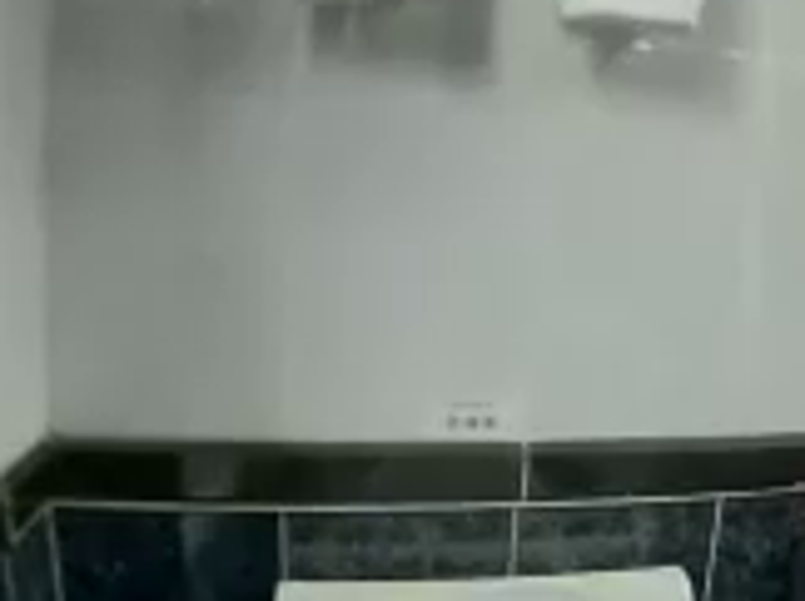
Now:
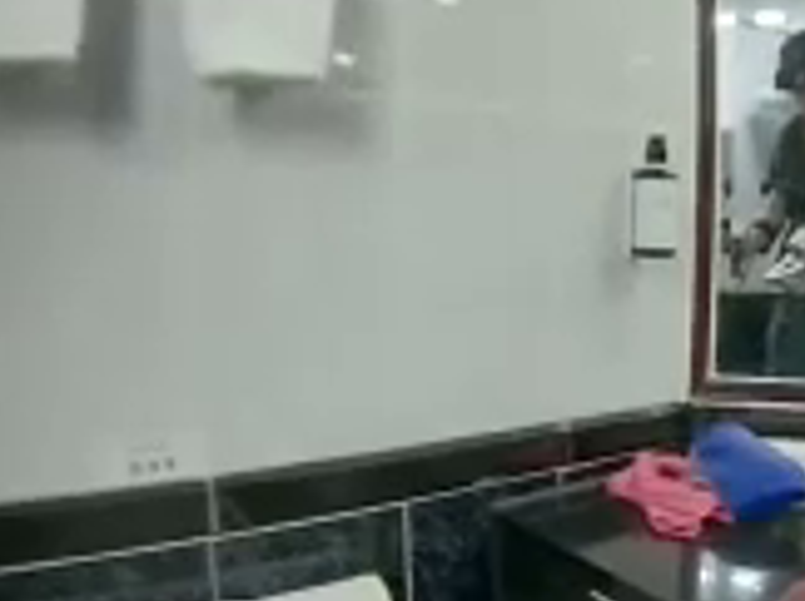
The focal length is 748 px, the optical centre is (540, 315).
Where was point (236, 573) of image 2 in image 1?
[536, 544]
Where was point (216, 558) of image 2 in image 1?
[519, 526]
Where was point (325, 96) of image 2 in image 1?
[693, 50]
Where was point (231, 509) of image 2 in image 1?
[541, 477]
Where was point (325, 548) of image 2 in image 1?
[632, 532]
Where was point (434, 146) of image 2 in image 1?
[795, 113]
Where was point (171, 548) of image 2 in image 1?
[476, 509]
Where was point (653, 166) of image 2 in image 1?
out of view
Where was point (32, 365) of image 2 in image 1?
[365, 306]
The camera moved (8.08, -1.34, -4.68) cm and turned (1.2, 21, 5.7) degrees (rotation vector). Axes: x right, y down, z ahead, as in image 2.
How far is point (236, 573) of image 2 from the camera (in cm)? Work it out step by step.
In image 1: (536, 544)
Lens distortion: too large to triangulate
Depth by eye ≈ 75.6 cm
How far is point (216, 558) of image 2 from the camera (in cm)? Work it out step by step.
In image 1: (519, 526)
Lens distortion: too large to triangulate
Depth by eye ≈ 74.2 cm
